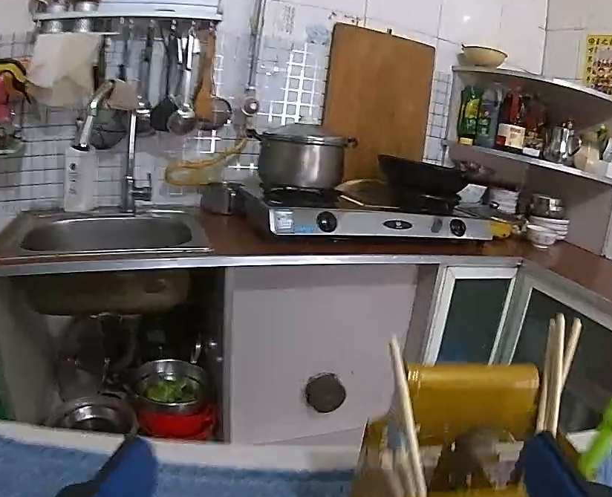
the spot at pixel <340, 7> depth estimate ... 4.9 ft
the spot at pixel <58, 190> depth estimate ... 4.4 ft
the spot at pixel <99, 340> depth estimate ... 4.5 ft
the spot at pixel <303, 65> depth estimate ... 5.0 ft
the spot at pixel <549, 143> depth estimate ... 5.1 ft
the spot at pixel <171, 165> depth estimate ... 4.6 ft
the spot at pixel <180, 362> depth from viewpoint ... 4.2 ft
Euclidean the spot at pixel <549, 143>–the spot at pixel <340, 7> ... 3.0 ft
